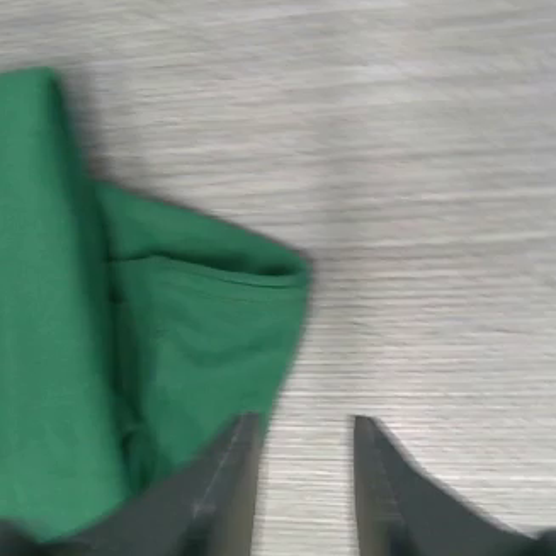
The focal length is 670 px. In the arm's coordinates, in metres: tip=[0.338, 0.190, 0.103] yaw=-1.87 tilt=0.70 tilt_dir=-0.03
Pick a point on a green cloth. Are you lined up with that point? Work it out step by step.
Green cloth: pixel (9, 335)
Where the gripper would land if it went straight down: (363, 350)
Offset right in the image ≈ -0.126 m
Offset up in the image ≈ 0.004 m
Image right, in the arm's axes = (cos(yaw), sin(yaw)) = (cos(-1.87), sin(-1.87)) = (-0.295, -0.956)
Image up, in the arm's axes = (-sin(yaw), cos(yaw)) = (0.956, -0.295)
Move = offset right × image right + offset up × image up = -0.126 × (-0.295, -0.956) + 0.004 × (0.956, -0.295) = (0.041, 0.119) m
New position = tip + move = (0.338, 0.190) + (0.041, 0.119) = (0.379, 0.309) m
Distance to move = √(0.041² + 0.119²) = 0.126 m
Lined up (within 0.02 m)? 0.126 ≥ 0.02, so no
